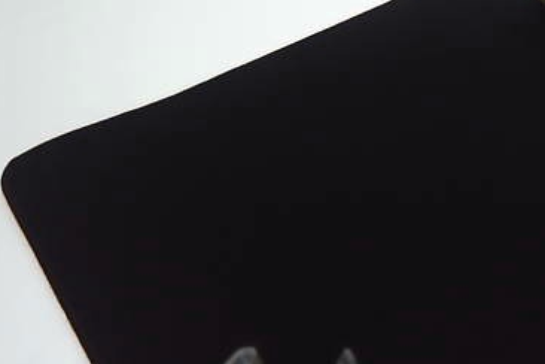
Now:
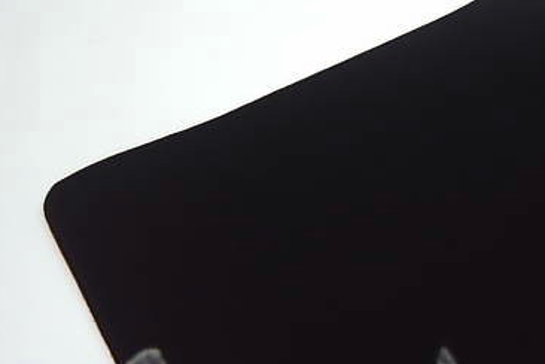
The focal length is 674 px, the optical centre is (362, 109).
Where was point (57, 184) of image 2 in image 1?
[14, 159]
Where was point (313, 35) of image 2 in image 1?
[269, 17]
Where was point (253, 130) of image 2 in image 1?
[209, 109]
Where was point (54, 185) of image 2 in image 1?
[11, 161]
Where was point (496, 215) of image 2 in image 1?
[442, 186]
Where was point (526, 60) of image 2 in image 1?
[474, 41]
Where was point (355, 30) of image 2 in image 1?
[310, 13]
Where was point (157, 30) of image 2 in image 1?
[113, 13]
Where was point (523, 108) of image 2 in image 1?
[470, 86]
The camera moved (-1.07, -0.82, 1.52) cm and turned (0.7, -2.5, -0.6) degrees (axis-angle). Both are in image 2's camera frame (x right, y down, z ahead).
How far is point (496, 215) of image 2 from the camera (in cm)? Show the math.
In image 1: (442, 186)
Lens distortion: small
With the camera's turn undone = (442, 186) rotated by (-0.7, 2.5, 0.6) degrees = (471, 196)
Shift in x = 471 - 496 = -25 px
Pixels from centre = 471 - 362 = 109 px
Depth = (focal length * move right - pixels from centre * move ahead) / shift = (674 * (-1.07) - 109 * 1.52) / (-25) = (-721.18 - 165.68) / (-25) = -886.86 / (-25) = 35.5 cm
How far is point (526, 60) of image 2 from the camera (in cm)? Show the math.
In image 1: (474, 41)
Lens distortion: small
With the camera's turn undone = (474, 41) rotated by (-0.7, 2.5, 0.6) degrees = (505, 50)
Shift in x = 505 - 526 = -21 px
Pixels from centre = 505 - 362 = 143 px
Depth = (focal length * move right - pixels from centre * move ahead) / shift = (674 * (-1.07) - 143 * 1.52) / (-21) = (-721.18 - 217.36) / (-21) = -938.54 / (-21) = 44.7 cm
